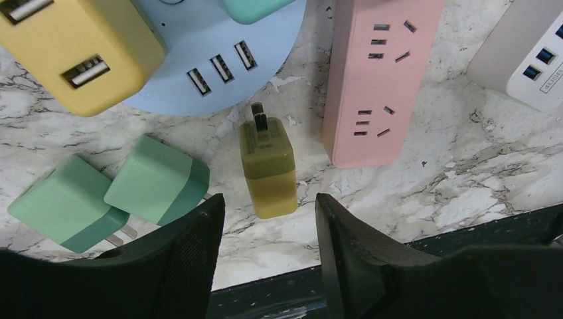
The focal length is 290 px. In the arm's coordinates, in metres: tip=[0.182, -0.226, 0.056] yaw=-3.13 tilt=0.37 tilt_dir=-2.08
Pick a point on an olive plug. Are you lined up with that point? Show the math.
Olive plug: at (268, 170)
Where the gripper would land: (267, 189)
Gap right in the picture ≈ 0.001 m
Gap up in the picture ≈ 0.011 m
Picture right, in the arm's axes = (cos(yaw), sin(yaw)) = (cos(-3.13), sin(-3.13)) = (-1.000, -0.012)
Picture up, in the arm's axes = (-sin(yaw), cos(yaw)) = (0.012, -1.000)
Move = gap right × picture right + gap up × picture up = 0.001 × (-1.000, -0.012) + 0.011 × (0.012, -1.000) = (-0.001, -0.011) m
Goal = tip + move = (0.182, -0.226) + (-0.001, -0.011) = (0.181, -0.237) m
Length of the move = √((-0.001)² + (-0.011)²) = 0.011 m
Lined up (within 0.02 m)? 0.011 < 0.02, so yes
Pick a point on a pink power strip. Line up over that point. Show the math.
Pink power strip: at (378, 73)
Where the gripper would land: (267, 189)
Gap right in the picture ≈ 0.060 m
Gap up in the picture ≈ 0.057 m
Picture right, in the arm's axes = (cos(yaw), sin(yaw)) = (cos(-3.13), sin(-3.13)) = (-1.000, -0.012)
Picture up, in the arm's axes = (-sin(yaw), cos(yaw)) = (0.012, -1.000)
Move = gap right × picture right + gap up × picture up = 0.060 × (-1.000, -0.012) + 0.057 × (0.012, -1.000) = (-0.059, -0.058) m
Goal = tip + move = (0.182, -0.226) + (-0.059, -0.058) = (0.123, -0.284) m
Length of the move = √((-0.059)² + (-0.058)²) = 0.083 m
Lined up before the move (within 0.02 m)? 0.083 ≥ 0.02, so no
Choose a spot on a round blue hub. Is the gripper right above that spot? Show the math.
Round blue hub: at (212, 53)
Where the gripper would land: (267, 189)
Gap right in the picture ≈ -0.020 m
Gap up in the picture ≈ 0.069 m
Picture right, in the arm's axes = (cos(yaw), sin(yaw)) = (cos(-3.13), sin(-3.13)) = (-1.000, -0.012)
Picture up, in the arm's axes = (-sin(yaw), cos(yaw)) = (0.012, -1.000)
Move = gap right × picture right + gap up × picture up = -0.020 × (-1.000, -0.012) + 0.069 × (0.012, -1.000) = (0.021, -0.069) m
Goal = tip + move = (0.182, -0.226) + (0.021, -0.069) = (0.203, -0.295) m
Length of the move = √(0.021² + (-0.069)²) = 0.072 m
Lined up (within 0.02 m)? 0.072 ≥ 0.02, so no
